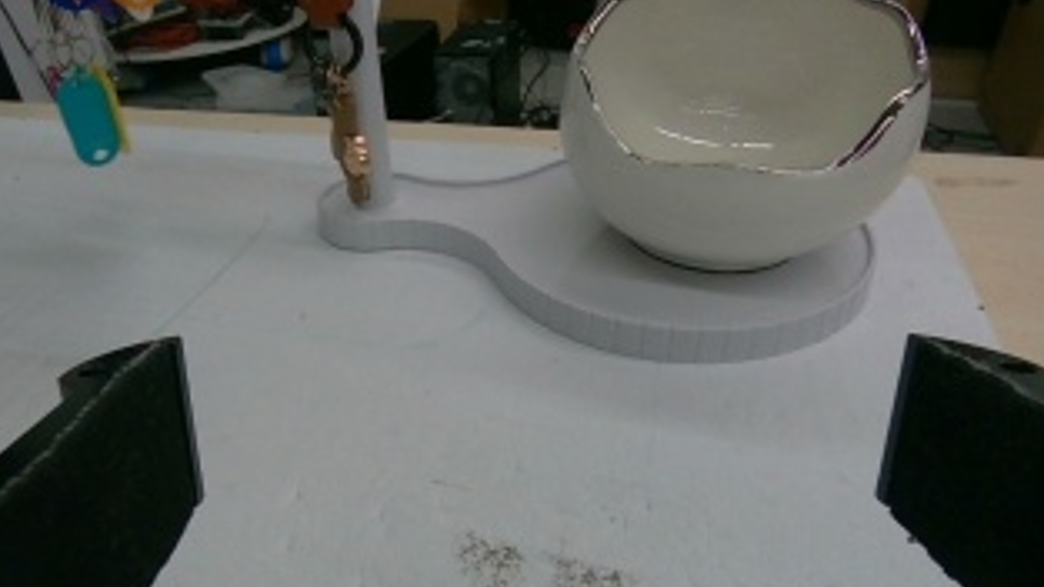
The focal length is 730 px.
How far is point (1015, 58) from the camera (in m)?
1.83
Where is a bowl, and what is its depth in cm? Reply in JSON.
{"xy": [735, 121], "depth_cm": 32.3}
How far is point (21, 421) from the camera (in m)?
0.26
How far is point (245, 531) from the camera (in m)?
0.22
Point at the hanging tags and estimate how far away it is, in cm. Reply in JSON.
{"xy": [91, 95], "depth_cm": 31.0}
